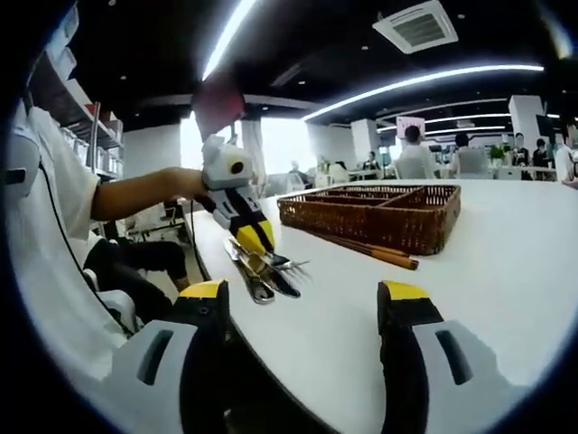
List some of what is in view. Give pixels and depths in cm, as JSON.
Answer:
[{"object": "tray", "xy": [370, 212], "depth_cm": 23.7}]

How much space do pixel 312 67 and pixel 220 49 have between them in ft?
5.575

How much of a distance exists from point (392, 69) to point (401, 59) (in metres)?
0.384

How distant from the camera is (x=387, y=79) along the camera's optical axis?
301.8cm

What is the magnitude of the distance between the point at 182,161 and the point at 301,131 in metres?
3.179

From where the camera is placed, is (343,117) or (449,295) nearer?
(449,295)

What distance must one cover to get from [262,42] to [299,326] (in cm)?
322.0

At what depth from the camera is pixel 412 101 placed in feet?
12.259

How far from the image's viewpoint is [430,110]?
145.43 inches

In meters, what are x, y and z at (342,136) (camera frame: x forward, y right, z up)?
(5.728, 1.358, 2.040)

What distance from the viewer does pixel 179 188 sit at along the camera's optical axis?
0.985 ft

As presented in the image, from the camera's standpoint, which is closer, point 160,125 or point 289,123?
point 160,125

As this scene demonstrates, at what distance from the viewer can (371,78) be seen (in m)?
3.098

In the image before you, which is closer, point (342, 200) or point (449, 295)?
point (449, 295)

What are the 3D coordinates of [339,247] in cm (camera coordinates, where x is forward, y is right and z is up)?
(25.6, 5.4, -6.3)

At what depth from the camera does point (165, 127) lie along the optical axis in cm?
337.8

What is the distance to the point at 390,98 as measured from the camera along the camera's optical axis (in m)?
3.821

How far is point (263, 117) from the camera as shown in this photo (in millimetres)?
4557
